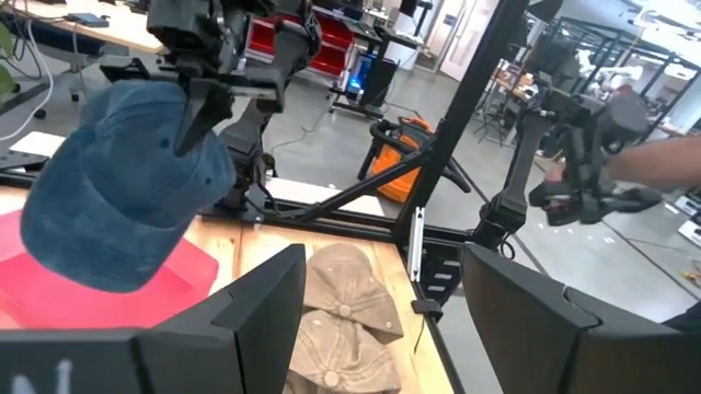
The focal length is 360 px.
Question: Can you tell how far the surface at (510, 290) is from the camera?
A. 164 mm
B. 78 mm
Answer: B.

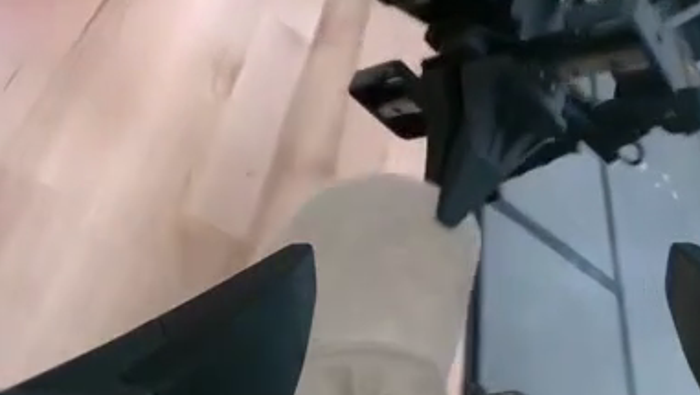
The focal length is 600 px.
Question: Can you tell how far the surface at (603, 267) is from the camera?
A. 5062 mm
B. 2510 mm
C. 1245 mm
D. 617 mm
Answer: B.

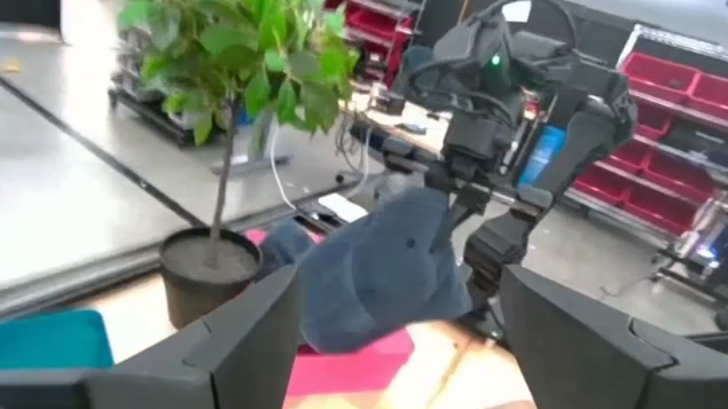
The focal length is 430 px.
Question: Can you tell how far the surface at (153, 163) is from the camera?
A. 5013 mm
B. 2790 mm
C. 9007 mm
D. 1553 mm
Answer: B.

